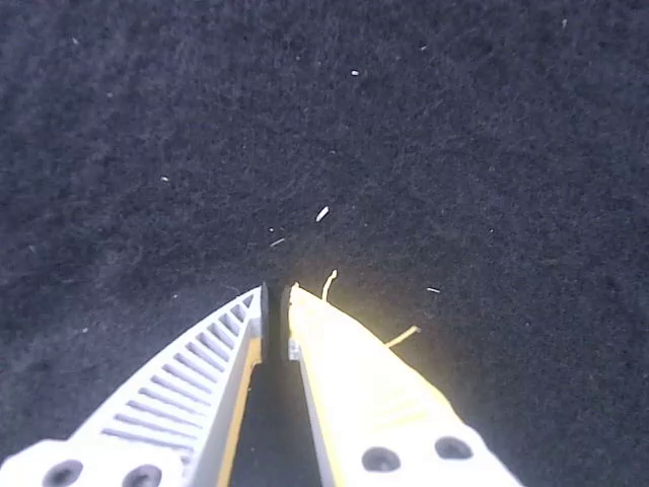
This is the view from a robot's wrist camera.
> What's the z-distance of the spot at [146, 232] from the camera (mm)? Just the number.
130
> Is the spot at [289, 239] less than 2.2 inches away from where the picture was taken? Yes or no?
no
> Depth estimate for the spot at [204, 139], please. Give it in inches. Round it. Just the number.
5
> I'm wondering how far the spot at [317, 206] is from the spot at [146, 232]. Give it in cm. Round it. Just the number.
5
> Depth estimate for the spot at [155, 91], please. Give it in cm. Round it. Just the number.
13
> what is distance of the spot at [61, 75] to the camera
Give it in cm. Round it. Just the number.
13
